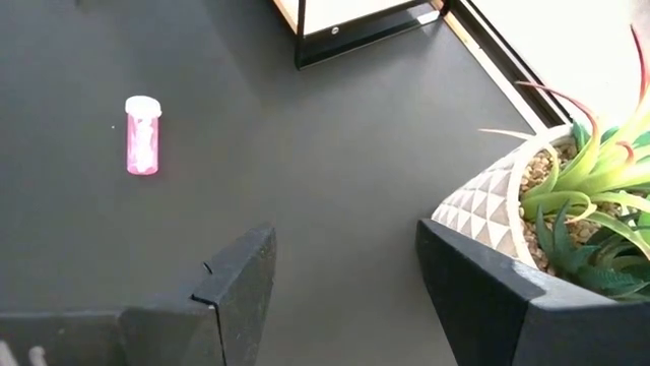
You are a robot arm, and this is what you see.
<question>how much do we shift the wrist sideways to center the fingers on the pink bottle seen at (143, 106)</question>
<answer>Approximately 163 millimetres to the left.</answer>
<question>quick check: the plant pot seen at (477, 211) left or right of the tool tip</question>
<answer>That's right.</answer>
<question>What forward advance puts the fingertips level with the plant pot seen at (477, 211)?</question>
<answer>Something like 87 millimetres.</answer>
<question>Which way, up or down in its own camera frame, should the end effector shift to point directly at the pink bottle?</question>
<answer>That's a move up.</answer>
